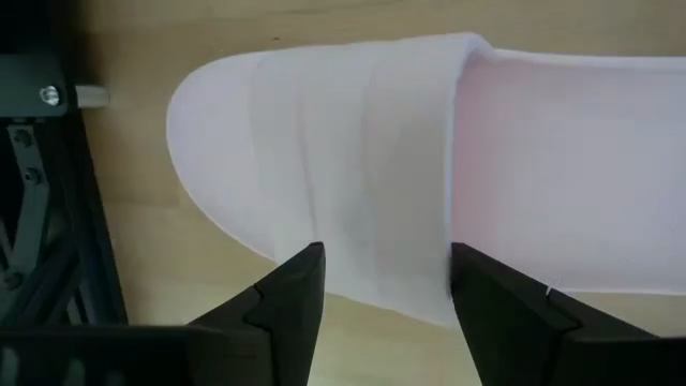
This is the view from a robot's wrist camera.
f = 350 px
* **camera depth of the spot at pixel 327,305:** 7.4 inches
* **the spot at pixel 121,245 depth:** 8.3 inches
* **depth at the spot at pixel 98,92:** 7.1 inches
* **the spot at pixel 264,268 depth estimate:** 7.5 inches
* **the spot at pixel 29,35 farther than the spot at pixel 435,36 by:** 1.2 inches
* **3D distance between the spot at pixel 435,36 and the spot at pixel 351,324:** 5.7 inches
* **the spot at pixel 29,35 / the spot at pixel 121,245 distance:** 4.6 inches
* **the spot at pixel 351,324 depth from viewpoint:** 7.4 inches
